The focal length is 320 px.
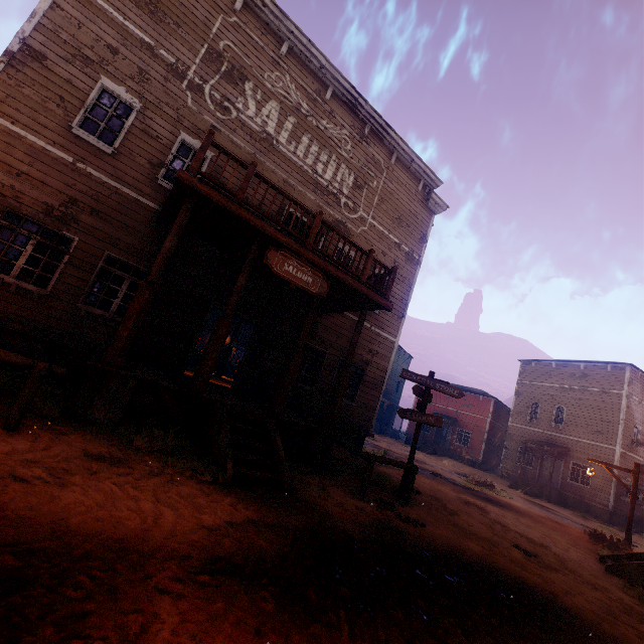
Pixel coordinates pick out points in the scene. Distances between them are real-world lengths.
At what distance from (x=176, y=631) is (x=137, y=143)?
10074 mm

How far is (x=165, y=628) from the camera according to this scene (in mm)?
2084

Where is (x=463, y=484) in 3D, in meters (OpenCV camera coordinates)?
(6.96, 8.00, 15.86)

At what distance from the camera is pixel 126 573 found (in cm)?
245

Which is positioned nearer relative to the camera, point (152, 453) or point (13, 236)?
point (152, 453)

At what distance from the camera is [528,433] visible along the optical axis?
27.7m

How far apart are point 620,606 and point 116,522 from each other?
833 cm

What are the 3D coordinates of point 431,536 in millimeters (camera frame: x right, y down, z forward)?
(2021, 3977, 5961)

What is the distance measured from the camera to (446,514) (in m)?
8.14

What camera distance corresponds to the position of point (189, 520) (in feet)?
11.6

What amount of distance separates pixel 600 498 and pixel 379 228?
2461 centimetres

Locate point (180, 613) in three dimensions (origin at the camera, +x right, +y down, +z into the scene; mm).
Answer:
(-993, 2046, 2262)

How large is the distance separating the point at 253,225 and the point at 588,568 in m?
11.3

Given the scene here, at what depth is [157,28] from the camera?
8.77 metres

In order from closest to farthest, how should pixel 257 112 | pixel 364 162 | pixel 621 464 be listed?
pixel 257 112 < pixel 364 162 < pixel 621 464

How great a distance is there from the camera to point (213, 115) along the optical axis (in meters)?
9.60

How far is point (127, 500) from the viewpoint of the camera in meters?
3.50

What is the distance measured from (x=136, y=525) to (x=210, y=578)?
966 millimetres

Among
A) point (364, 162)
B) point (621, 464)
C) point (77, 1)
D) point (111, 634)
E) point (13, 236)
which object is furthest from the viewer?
point (621, 464)

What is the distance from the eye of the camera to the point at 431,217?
15.3 metres

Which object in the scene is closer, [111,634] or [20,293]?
[111,634]

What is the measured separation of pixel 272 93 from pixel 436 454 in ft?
103

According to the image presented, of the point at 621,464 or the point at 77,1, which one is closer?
the point at 77,1
